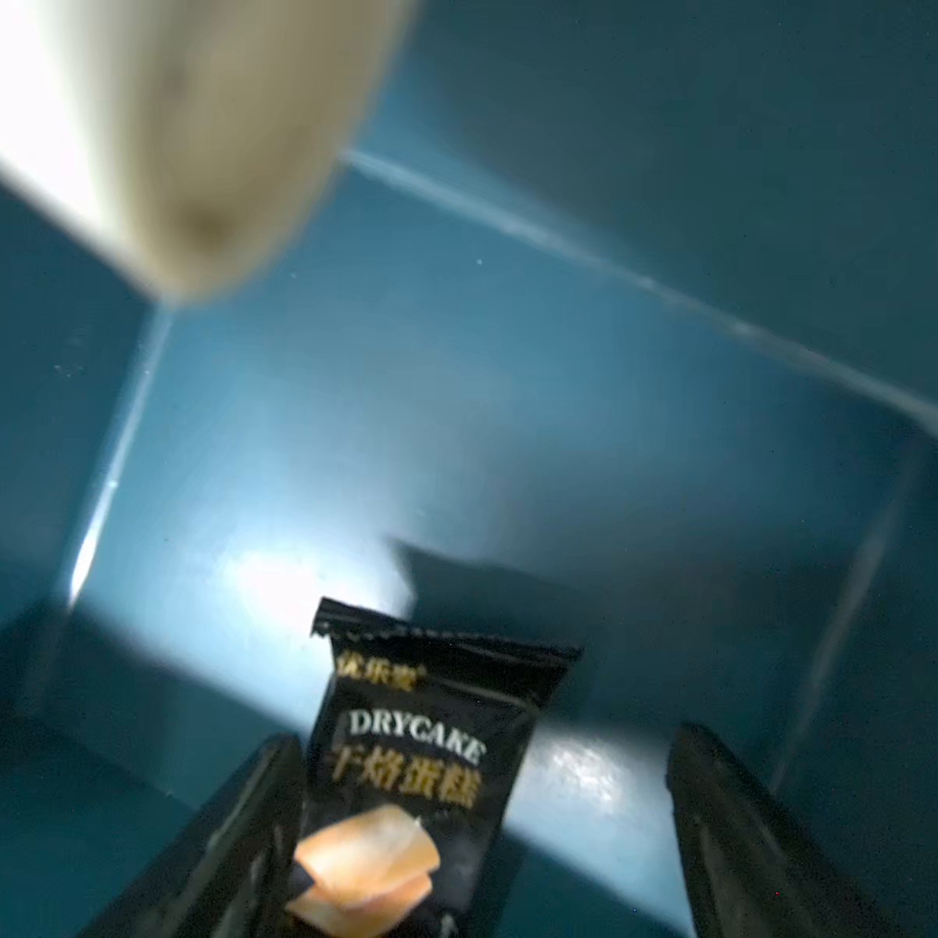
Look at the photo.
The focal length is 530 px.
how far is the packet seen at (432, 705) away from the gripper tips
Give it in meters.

Approximately 0.015 m.

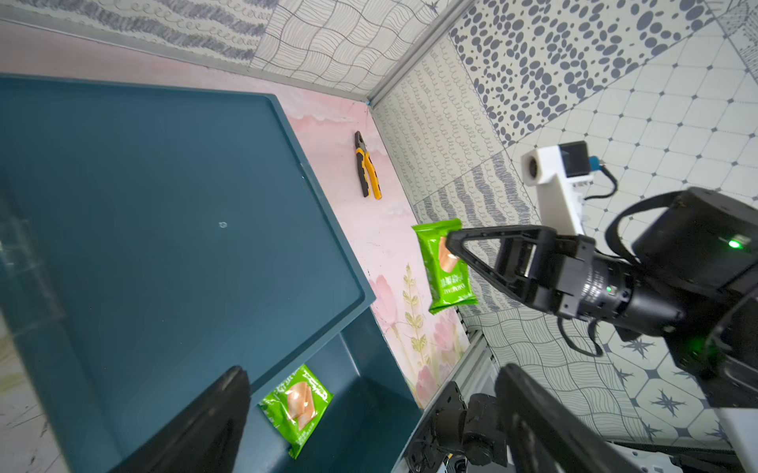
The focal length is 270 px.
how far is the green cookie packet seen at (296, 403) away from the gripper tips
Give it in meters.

Approximately 0.156 m.

